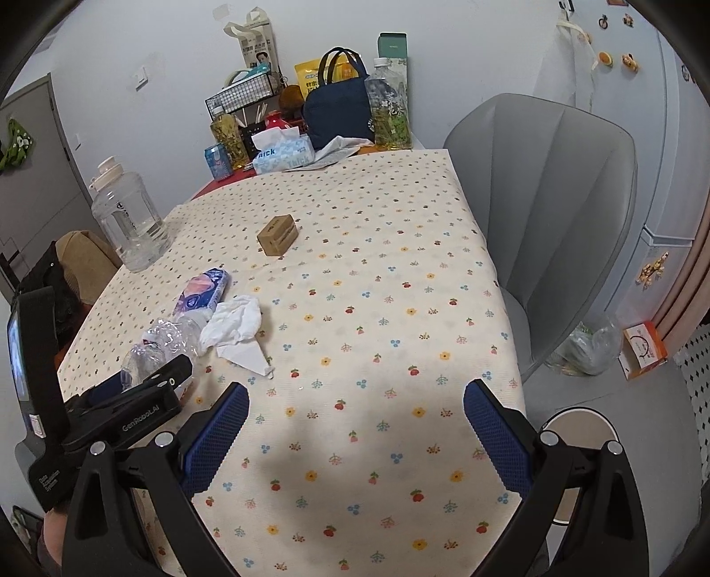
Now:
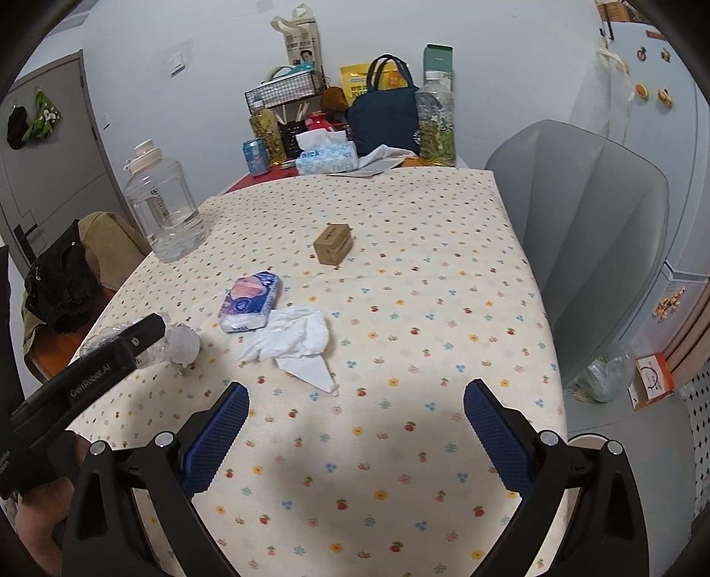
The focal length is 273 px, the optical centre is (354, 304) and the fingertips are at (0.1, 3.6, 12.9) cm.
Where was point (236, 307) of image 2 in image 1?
[187, 304]
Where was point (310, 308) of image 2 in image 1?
[248, 297]
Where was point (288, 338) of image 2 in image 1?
[224, 327]
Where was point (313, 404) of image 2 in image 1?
[251, 388]
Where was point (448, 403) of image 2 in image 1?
[381, 380]
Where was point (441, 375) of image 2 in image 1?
[374, 351]
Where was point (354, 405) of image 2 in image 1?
[288, 386]
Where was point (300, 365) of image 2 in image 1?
[236, 351]
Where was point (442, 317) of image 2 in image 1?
[379, 294]
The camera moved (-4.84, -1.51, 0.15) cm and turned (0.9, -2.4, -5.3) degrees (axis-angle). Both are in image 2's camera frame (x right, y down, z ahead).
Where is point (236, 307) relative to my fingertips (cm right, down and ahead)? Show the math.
Match in image 1: (187, 304)
Lens distortion: too large to triangulate
Estimated depth: about 26.5 cm
Right of the camera: about -12.3 cm
Down from the camera: about 0.3 cm
From the fingertips = (right, down, depth) - fingertips = (-12.3, 0.3, 26.5) - (0.1, 3.6, 12.9) = (-12.4, -3.3, 13.6) cm
Between the fingers? no
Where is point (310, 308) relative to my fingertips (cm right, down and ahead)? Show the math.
Match in image 1: (248, 297)
Lens distortion: too large to triangulate
Estimated depth: about 24.2 cm
Right of the camera = (x - centre x) * depth / focal length = (310 - 354) * 24.2 / 273 = -3.9 cm
Down from the camera = (y - centre y) * depth / focal length = (308 - 304) * 24.2 / 273 = 0.4 cm
From the fingertips = (right, down, depth) - fingertips = (-3.9, 0.4, 24.2) - (0.1, 3.6, 12.9) = (-4.0, -3.2, 11.3) cm
Between the fingers? no
